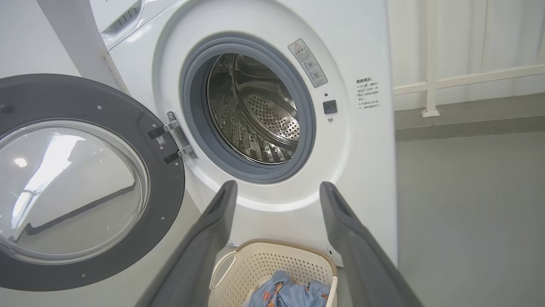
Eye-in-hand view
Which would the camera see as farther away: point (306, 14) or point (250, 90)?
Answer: point (250, 90)
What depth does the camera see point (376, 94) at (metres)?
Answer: ~0.313 meters
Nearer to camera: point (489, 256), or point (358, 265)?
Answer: point (358, 265)
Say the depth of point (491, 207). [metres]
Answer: ~0.603 meters
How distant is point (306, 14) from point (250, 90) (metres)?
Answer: ~0.554 meters
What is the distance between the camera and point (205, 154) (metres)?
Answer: ~0.583 meters
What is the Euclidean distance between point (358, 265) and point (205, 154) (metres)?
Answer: ~0.565 meters
